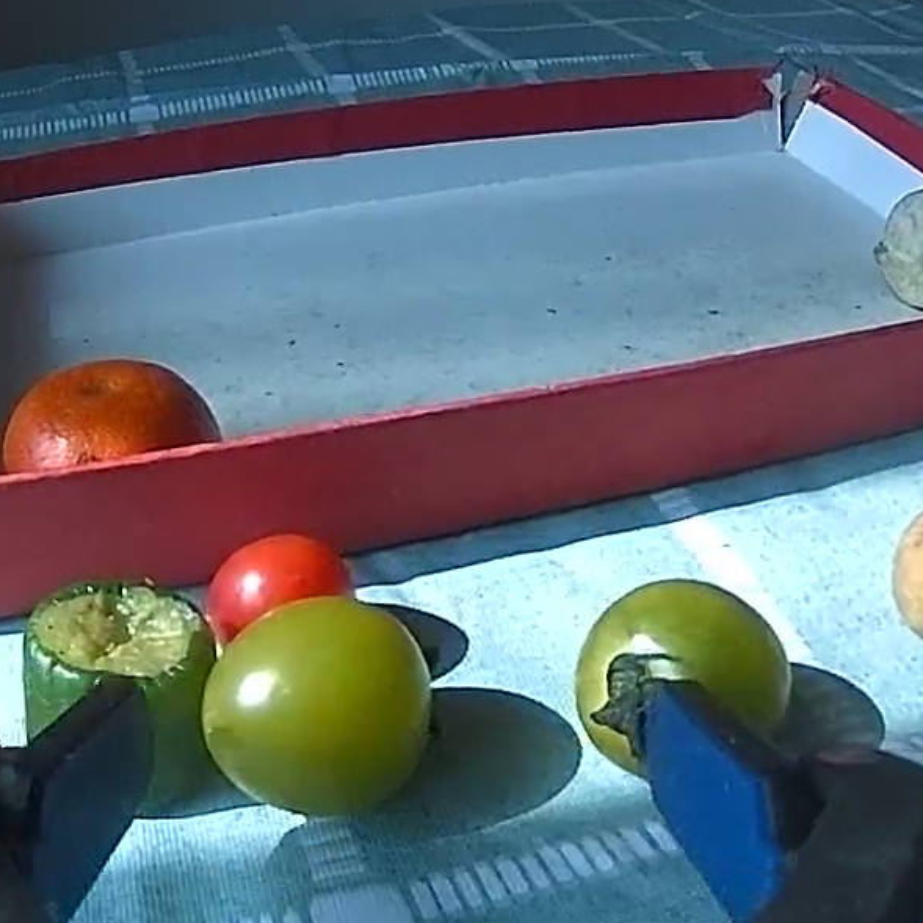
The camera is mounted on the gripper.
Before I go further, how long is the orange at (90, 414)?
Options: 1.6 in | 0.8 in
Answer: 1.6 in
whats closer to the camera the orange at (90, 414) or the round yellow-green tomato at (317, 710)
Options: the orange | the round yellow-green tomato
Answer: the round yellow-green tomato
Checking: how far is the shallow red cardboard tray at (437, 315) from my camera right now?
Options: 4.6 in | 7.7 in | 12.8 in
Answer: 12.8 in
Hey, how wide's the round yellow-green tomato at (317, 710)?
Options: 0.7 in | 1.4 in
Answer: 1.4 in
